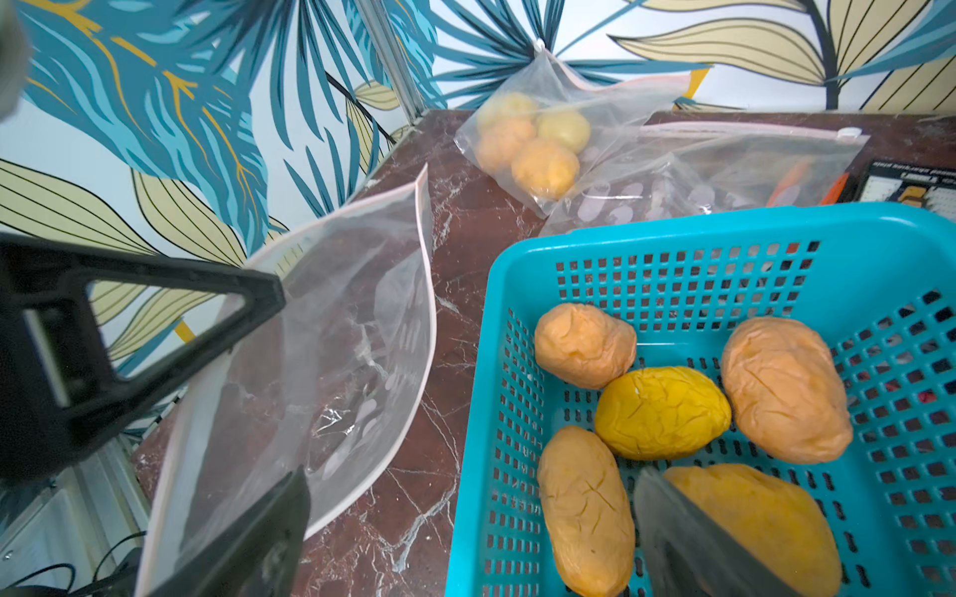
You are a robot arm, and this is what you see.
Robot self-check: advance 20 centimeters in gripper direction; still short of the teal basket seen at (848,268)? Answer yes or no. -> no
Where does the teal basket sit laterally compared with the fingertips? -> 24.0 centimeters right
which direction should the robot hand go, and how much, to face the bag seen at (549,125) straight on -> 10.1 centimeters right, 7.6 centimeters up
Tell me the distance from the viewpoint to the bag seen at (549,125). -> roughly 44.1 centimeters
Up-down offset from the TCP line to the teal basket, per the wrist camera? -> 0.6 centimeters up
